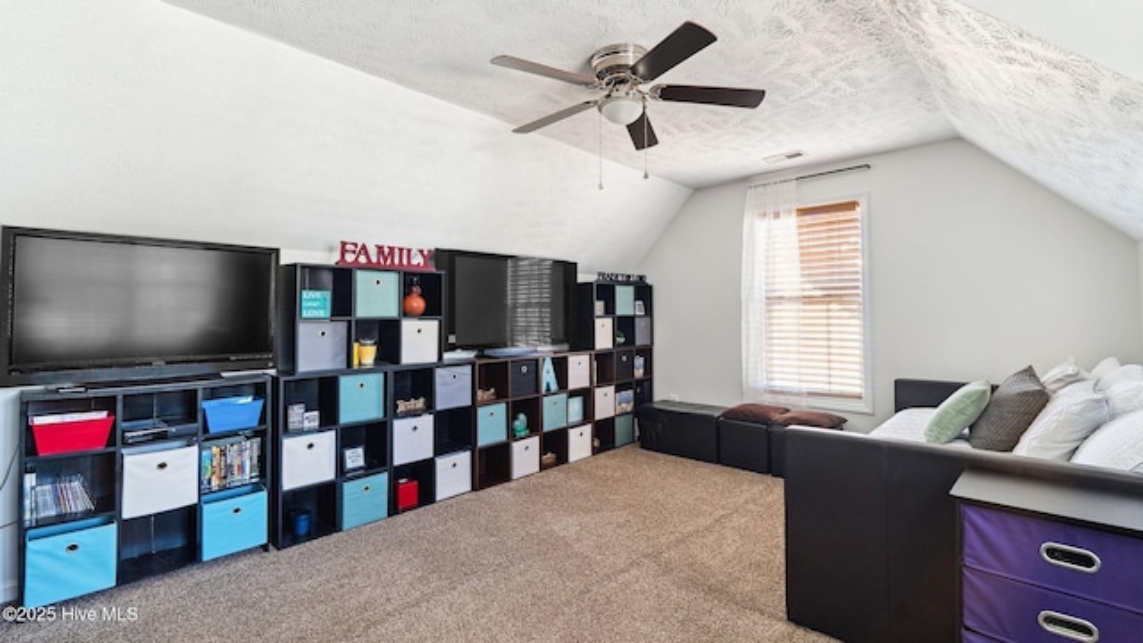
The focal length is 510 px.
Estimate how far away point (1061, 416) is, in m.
1.89
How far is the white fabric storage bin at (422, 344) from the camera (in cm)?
359.6
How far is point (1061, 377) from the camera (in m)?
2.80
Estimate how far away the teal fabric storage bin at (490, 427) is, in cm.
397.5
